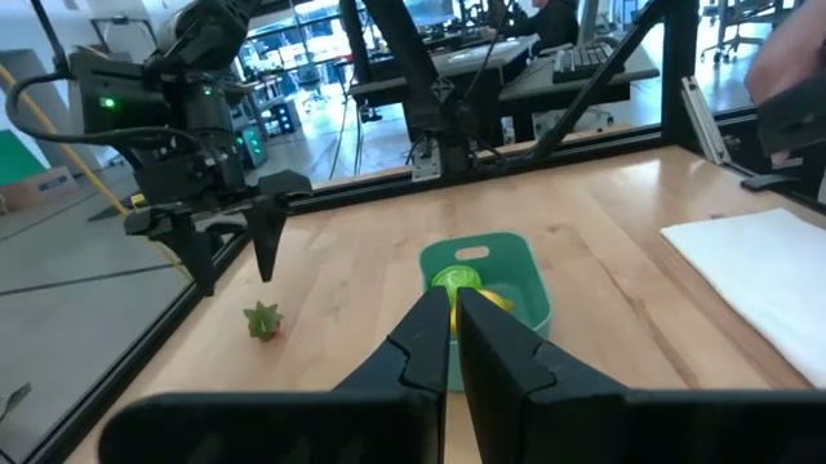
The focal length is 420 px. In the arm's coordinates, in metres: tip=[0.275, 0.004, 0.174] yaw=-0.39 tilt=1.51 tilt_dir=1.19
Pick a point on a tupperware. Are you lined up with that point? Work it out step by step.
Tupperware: at (484, 273)
Where the gripper would land if lowered vertically: below the picture
Gap right in the picture ≈ 0.029 m
Gap up in the picture ≈ 0.283 m
Picture right, in the arm's axes = (cos(yaw), sin(yaw)) = (cos(-0.39), sin(-0.39)) = (0.925, -0.380)
Picture up, in the arm's axes = (-sin(yaw), cos(yaw)) = (0.380, 0.925)
Move = gap right * picture right + gap up * picture up = 0.029 * (0.925, -0.380) + 0.283 * (0.380, 0.925) = (0.134, 0.251) m
New position = tip + move = (0.275, 0.004) + (0.134, 0.251) = (0.409, 0.255) m
Distance to move = sqrt(0.134^2 + 0.251^2) = 0.285 m
Lined up (within 0.02 m)? 0.285 >= 0.02, so no
